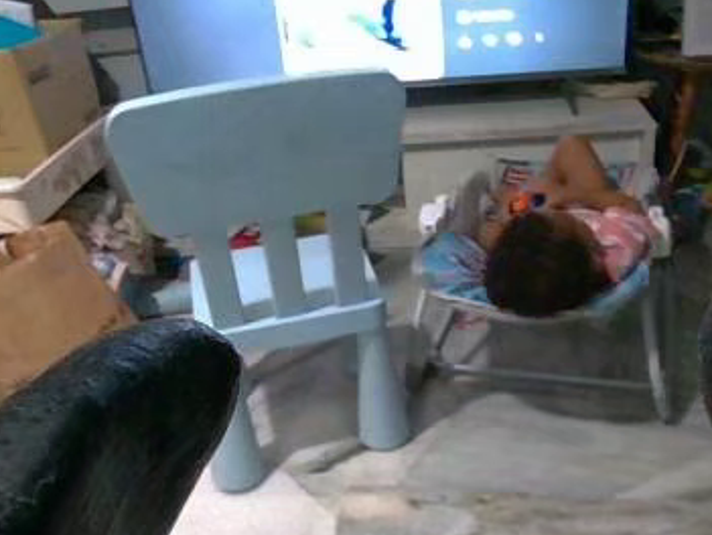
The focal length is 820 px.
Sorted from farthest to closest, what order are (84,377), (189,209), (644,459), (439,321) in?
(439,321), (644,459), (189,209), (84,377)

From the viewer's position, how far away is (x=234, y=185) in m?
1.059

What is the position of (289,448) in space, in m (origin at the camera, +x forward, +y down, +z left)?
(1.356, 0.299, 0.109)

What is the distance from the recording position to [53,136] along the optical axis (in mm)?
1637

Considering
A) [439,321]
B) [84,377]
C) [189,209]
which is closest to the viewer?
[84,377]

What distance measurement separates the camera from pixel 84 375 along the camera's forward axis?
0.260ft

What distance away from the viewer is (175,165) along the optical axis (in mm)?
1028

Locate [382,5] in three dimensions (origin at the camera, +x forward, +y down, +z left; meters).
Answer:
(1.887, -0.583, -0.061)

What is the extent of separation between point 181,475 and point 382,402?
1203 mm

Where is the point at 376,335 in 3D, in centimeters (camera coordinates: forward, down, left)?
(122.9, 10.1, -3.1)

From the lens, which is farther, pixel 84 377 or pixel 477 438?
pixel 477 438

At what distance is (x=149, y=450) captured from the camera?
0.084m

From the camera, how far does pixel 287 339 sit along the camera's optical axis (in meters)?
1.194

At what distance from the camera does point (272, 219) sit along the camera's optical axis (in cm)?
109.7

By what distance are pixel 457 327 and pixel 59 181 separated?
2.657ft

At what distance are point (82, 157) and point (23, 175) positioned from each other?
0.397ft

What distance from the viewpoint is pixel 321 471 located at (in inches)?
51.02

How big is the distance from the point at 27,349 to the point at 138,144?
50.9 cm

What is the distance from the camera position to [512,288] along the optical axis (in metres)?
1.129

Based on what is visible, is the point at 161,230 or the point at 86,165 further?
the point at 86,165

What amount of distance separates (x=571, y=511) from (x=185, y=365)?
3.828 ft

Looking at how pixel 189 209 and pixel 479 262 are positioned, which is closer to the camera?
pixel 189 209

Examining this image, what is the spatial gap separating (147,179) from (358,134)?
0.264 m
